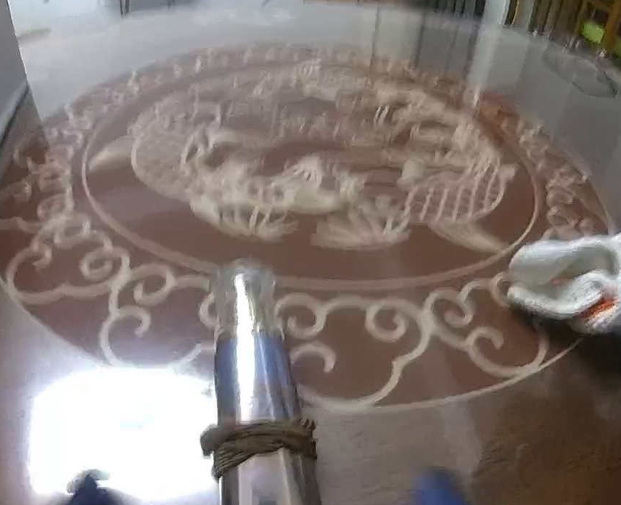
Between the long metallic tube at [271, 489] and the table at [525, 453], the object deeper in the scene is the table.
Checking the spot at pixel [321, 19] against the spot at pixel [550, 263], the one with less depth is the spot at pixel [550, 263].
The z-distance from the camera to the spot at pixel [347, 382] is 0.133 m.
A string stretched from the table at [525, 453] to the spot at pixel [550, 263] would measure 0.067 m.
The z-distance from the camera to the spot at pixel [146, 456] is 0.109 m.
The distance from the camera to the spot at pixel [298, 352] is 0.139 m.
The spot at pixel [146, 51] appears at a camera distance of 0.342 m.
